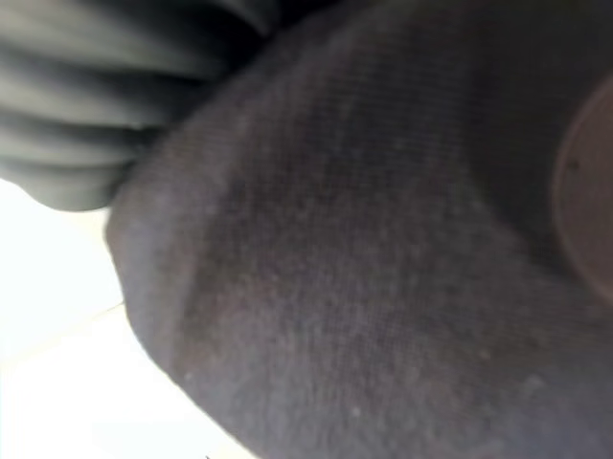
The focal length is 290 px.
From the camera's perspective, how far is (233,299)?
0.063 m

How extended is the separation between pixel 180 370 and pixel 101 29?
0.071 meters

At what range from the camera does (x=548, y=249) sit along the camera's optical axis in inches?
1.93

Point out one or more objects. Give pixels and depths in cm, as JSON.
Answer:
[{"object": "black cloth", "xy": [365, 287], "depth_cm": 5.6}]

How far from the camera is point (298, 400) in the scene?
0.060 metres

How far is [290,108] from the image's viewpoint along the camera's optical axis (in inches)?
2.09

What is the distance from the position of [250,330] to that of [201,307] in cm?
1.3

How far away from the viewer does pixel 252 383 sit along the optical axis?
6.4cm

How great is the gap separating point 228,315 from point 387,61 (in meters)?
0.058

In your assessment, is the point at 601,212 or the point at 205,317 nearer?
the point at 601,212

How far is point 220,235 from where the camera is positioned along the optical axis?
61 mm

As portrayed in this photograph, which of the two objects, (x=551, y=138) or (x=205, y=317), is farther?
(x=205, y=317)

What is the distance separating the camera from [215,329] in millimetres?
66

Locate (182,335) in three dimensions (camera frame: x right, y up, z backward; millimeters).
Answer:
(-28, -23, -70)

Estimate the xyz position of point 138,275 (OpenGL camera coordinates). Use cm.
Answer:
(-4.0, -0.9, -7.2)

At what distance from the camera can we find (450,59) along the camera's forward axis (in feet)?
0.154

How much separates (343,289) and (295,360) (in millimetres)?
19
